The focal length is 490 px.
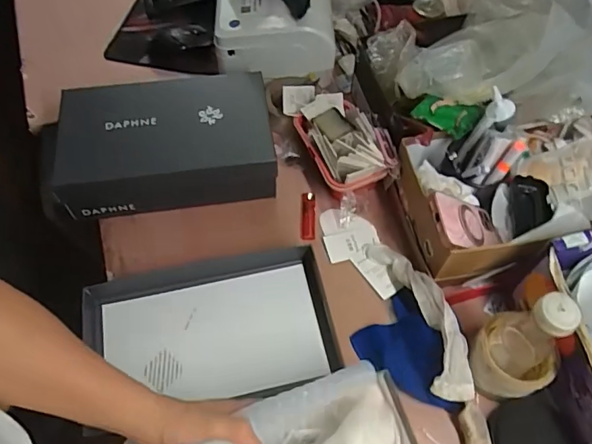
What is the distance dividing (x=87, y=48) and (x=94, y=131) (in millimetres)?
599

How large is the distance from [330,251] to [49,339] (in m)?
0.388

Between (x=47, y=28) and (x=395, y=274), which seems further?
(x=47, y=28)

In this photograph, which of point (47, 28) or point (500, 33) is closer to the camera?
point (500, 33)

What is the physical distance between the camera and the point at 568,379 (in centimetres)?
55.3

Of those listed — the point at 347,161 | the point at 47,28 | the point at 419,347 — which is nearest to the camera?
the point at 419,347

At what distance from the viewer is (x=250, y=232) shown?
0.746 meters

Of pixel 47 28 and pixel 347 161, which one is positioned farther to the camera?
pixel 47 28

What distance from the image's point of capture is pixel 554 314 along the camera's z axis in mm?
471

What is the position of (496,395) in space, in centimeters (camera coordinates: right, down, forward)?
(24.2, 20.9, 59.2)

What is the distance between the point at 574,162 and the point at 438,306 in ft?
1.012

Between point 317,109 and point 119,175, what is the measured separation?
12.27 inches

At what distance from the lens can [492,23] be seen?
2.333ft

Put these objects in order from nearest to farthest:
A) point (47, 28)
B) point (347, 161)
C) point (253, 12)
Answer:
point (347, 161), point (253, 12), point (47, 28)

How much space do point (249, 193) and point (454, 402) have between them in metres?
0.394

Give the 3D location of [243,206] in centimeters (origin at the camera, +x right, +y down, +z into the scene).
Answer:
(-7.8, -2.4, 74.4)

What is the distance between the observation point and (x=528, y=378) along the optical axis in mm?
556

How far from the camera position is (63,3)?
3.859ft

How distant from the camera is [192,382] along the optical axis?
2.029 feet

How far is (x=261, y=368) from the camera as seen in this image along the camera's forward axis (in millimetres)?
627

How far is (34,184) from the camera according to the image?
1262 mm

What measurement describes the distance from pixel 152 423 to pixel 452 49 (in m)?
0.614

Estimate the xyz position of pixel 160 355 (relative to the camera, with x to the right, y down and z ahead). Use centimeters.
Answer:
(-17.1, 16.8, 63.1)
